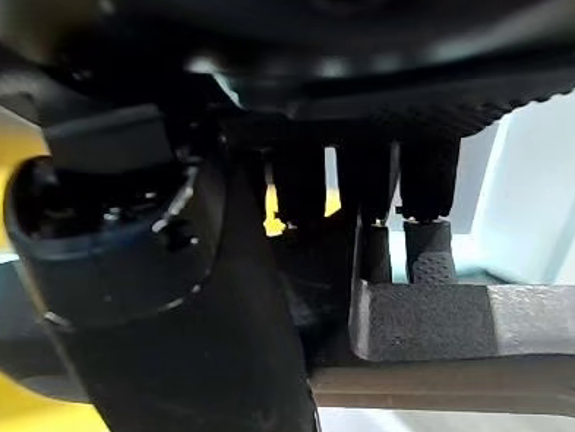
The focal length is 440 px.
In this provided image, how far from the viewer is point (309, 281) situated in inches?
3.49

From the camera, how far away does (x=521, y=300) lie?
81 millimetres

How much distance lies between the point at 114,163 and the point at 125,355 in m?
0.03

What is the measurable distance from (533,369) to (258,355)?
0.05m

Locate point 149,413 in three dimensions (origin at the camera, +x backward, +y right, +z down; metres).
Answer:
(-0.068, -0.021, 0.030)

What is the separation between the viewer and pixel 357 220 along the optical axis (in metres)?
0.10

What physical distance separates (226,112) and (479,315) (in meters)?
0.06

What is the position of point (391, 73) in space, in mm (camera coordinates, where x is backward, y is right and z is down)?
(-55, 13, -17)

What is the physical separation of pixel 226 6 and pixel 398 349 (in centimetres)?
6.0

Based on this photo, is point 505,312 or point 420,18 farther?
point 505,312

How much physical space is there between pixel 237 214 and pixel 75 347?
0.096ft

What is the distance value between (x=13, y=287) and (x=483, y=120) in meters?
0.10

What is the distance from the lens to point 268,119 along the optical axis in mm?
73

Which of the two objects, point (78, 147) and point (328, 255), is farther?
point (328, 255)

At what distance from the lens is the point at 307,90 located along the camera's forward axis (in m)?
0.06

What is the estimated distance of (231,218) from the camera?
62 mm

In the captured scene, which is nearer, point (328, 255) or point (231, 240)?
point (231, 240)

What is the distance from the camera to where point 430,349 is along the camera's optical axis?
7.6 centimetres

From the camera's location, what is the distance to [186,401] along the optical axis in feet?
0.22

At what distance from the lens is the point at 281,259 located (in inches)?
3.73

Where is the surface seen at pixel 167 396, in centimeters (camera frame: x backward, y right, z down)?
(-6.6, -1.8, 2.7)
